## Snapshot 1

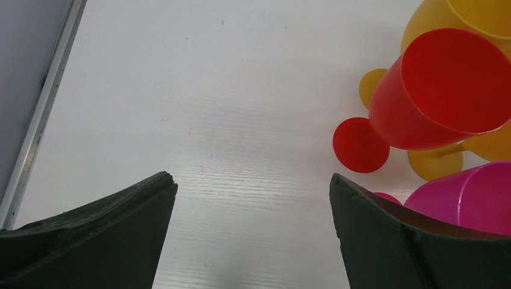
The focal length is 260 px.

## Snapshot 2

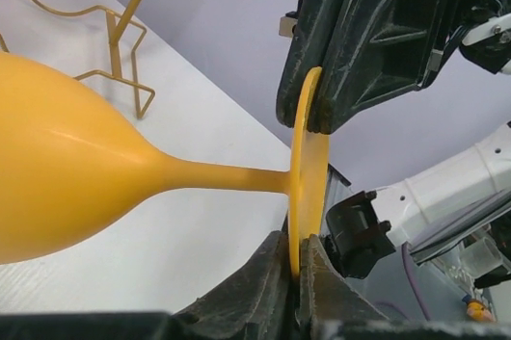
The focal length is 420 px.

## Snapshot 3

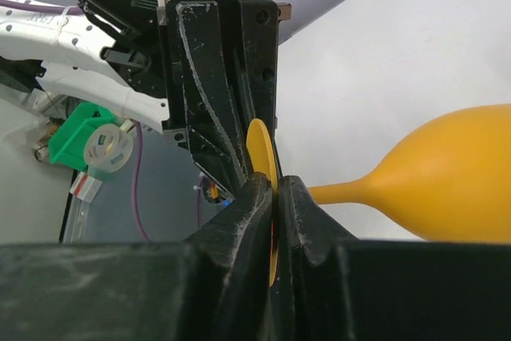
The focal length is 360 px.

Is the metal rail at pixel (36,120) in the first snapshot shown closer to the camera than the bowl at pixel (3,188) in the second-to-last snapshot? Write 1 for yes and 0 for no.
0
